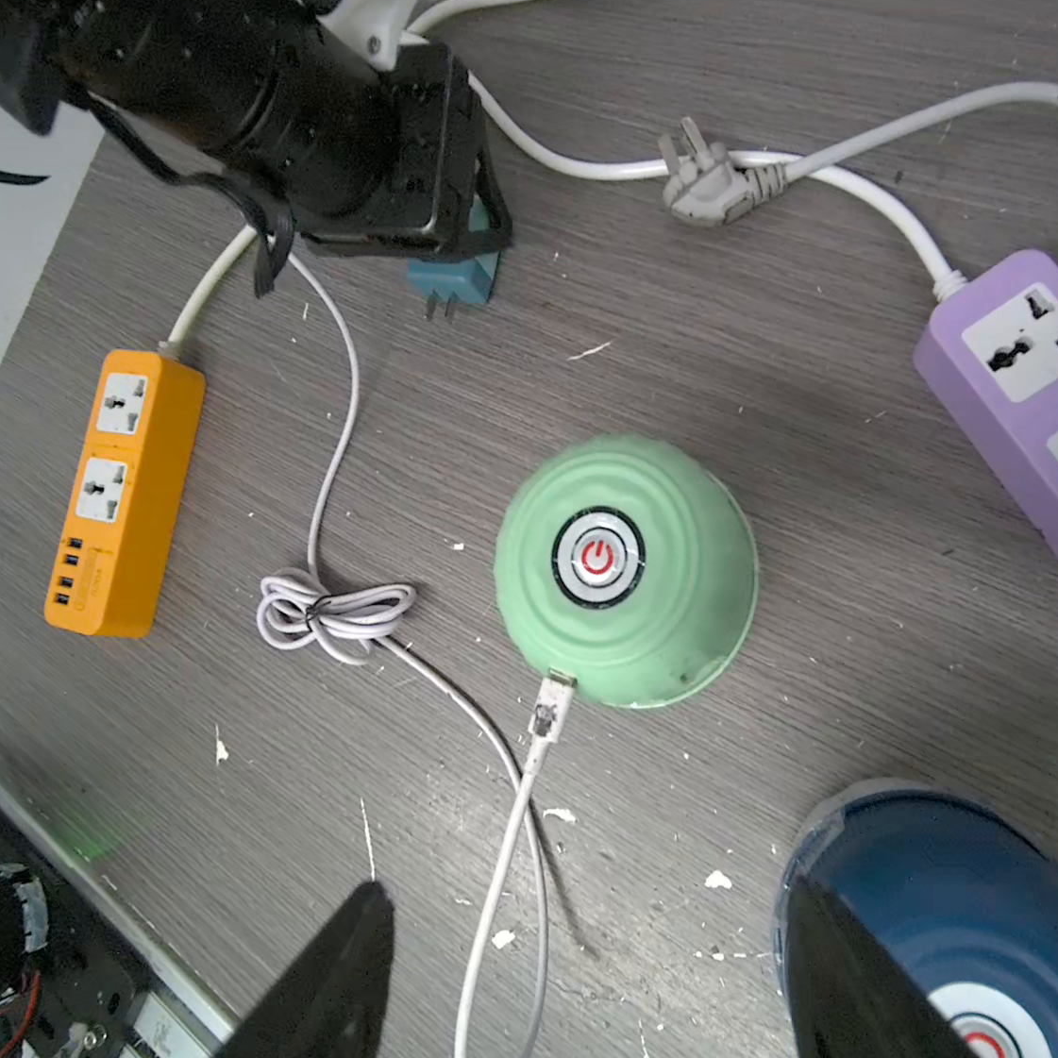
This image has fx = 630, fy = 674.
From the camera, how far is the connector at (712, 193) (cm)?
29.5 centimeters.
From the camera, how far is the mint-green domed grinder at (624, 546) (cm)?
18.9 centimeters.
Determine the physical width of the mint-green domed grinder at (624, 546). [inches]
3.3 inches.
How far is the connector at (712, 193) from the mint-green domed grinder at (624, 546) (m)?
0.192 meters.
